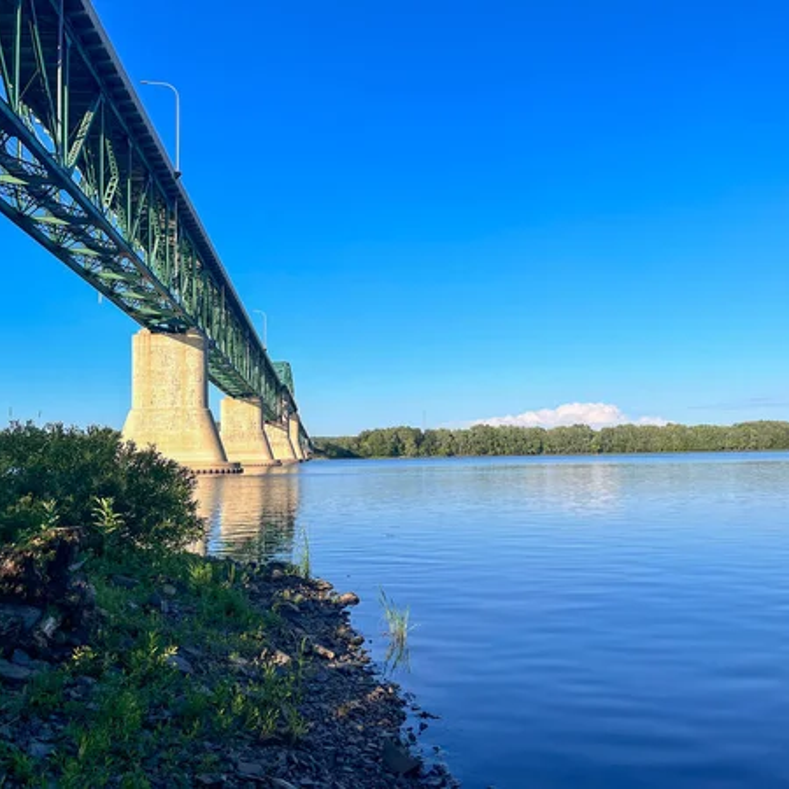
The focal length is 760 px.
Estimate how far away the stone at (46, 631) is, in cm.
810.2
